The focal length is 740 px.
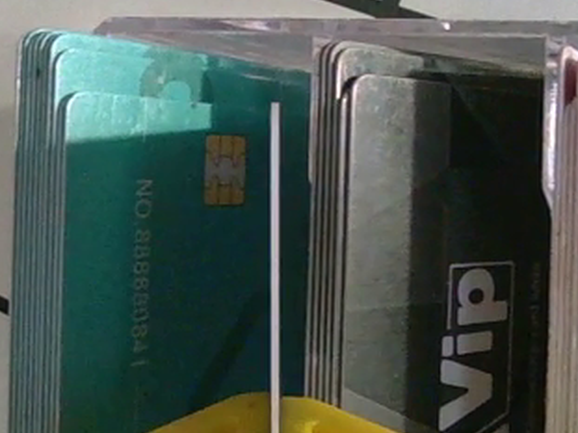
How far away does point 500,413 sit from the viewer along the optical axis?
116 mm

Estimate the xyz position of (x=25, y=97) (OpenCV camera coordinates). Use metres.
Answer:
(-0.036, -0.016, 0.097)

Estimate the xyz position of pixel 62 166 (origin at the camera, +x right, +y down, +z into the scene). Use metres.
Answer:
(-0.030, -0.007, 0.096)

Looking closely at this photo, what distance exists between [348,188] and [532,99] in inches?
1.56

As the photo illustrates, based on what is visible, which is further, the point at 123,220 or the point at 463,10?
the point at 463,10

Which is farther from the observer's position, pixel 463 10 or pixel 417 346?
pixel 463 10

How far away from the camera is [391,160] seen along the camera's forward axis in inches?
4.25

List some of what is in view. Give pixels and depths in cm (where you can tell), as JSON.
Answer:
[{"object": "teal cards", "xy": [140, 259], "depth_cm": 10.4}, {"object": "grey VIP cards", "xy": [437, 279], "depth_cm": 11.1}, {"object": "thin credit card", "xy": [277, 259]}]

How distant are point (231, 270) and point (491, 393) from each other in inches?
1.74

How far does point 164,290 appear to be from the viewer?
0.107 meters

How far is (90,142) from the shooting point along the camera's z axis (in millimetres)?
99

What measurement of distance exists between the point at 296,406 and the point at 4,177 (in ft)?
0.407

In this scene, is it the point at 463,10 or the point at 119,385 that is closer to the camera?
the point at 119,385

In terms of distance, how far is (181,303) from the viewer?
10.9 centimetres

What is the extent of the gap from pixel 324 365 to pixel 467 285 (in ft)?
0.088

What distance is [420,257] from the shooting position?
110mm

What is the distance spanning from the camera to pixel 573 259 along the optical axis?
10.1 cm

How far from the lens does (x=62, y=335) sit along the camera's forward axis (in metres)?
0.097
